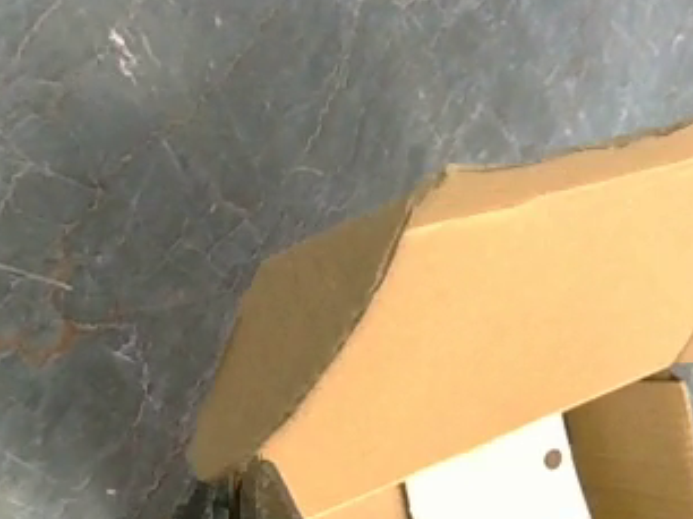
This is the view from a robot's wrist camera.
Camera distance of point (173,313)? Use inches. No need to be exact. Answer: 10 in
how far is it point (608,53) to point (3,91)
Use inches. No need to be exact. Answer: 11 in
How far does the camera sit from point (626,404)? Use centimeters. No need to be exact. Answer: 31 cm
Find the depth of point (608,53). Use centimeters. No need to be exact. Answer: 41 cm
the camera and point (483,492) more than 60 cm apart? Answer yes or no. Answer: no
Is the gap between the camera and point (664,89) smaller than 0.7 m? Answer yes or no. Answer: yes
